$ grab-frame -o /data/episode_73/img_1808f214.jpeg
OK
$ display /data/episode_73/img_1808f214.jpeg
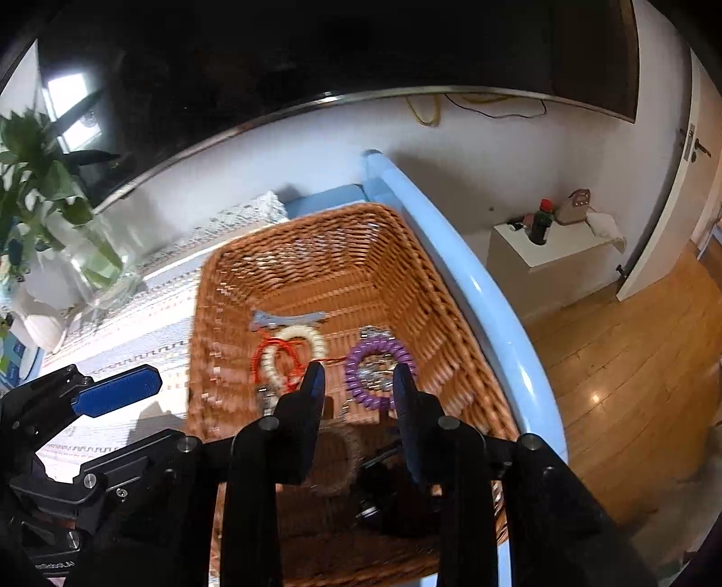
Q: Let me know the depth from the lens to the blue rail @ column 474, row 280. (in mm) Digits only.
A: 170
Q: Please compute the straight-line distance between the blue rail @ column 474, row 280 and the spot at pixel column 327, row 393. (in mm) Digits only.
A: 131
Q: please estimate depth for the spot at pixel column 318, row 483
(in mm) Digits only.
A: 155
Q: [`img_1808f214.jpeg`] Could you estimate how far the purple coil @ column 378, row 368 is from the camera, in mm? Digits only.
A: 200
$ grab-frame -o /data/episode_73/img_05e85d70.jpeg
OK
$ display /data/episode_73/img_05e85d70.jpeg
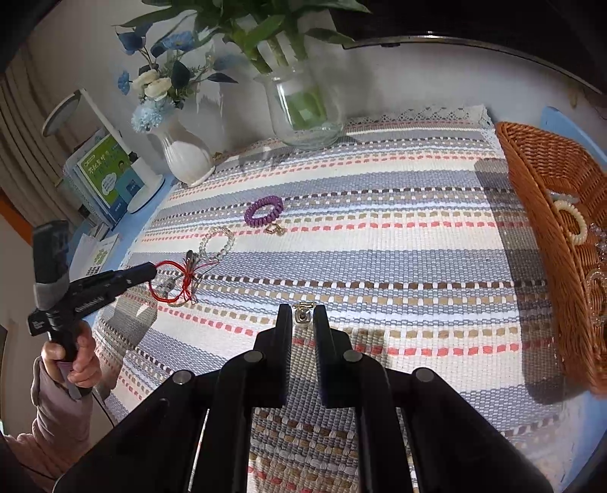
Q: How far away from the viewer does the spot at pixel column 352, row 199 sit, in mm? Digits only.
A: 266
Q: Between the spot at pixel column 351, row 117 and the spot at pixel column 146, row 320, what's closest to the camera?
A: spot at pixel column 146, row 320
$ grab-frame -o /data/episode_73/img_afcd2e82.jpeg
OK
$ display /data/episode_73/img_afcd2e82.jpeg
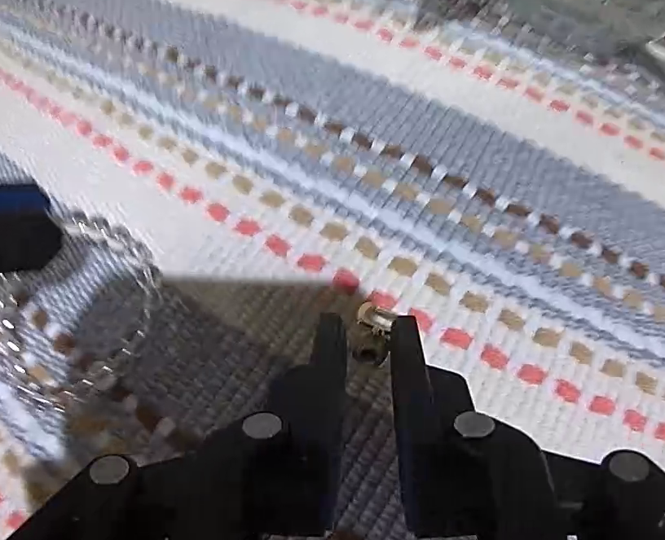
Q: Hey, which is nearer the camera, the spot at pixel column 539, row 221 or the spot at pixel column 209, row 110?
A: spot at pixel column 539, row 221
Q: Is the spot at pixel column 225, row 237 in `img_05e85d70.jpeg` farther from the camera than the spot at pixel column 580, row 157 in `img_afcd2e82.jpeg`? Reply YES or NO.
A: YES
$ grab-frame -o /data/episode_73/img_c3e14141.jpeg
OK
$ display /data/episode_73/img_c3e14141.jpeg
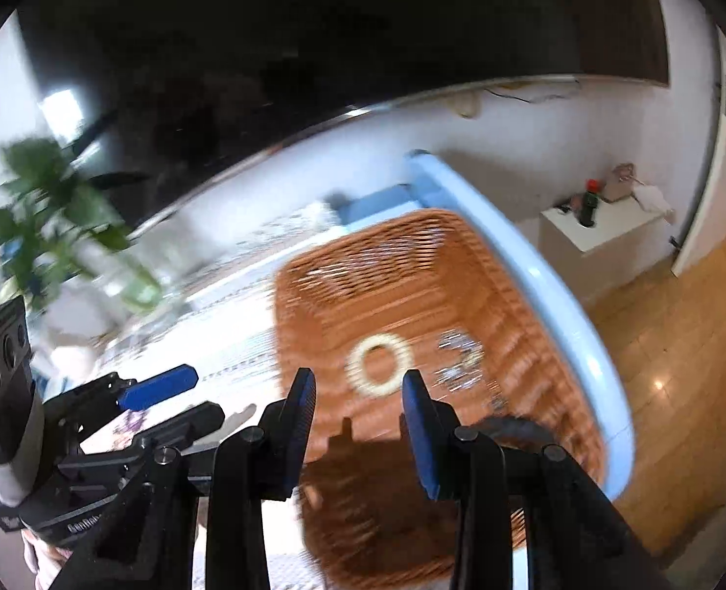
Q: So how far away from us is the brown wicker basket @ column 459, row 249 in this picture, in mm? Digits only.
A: 269
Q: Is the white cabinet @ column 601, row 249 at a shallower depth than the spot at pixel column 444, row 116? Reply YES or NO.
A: NO
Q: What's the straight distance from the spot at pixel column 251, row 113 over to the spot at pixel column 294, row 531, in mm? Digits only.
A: 389
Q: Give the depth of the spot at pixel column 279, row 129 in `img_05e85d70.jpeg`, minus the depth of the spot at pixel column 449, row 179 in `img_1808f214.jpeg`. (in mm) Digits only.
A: -89
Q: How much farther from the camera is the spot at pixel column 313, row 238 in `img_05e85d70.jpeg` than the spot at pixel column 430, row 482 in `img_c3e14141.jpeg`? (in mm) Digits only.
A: 182
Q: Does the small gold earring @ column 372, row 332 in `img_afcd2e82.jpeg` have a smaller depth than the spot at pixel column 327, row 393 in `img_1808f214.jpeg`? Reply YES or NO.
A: YES
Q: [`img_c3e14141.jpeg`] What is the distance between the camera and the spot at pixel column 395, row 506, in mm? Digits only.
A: 181
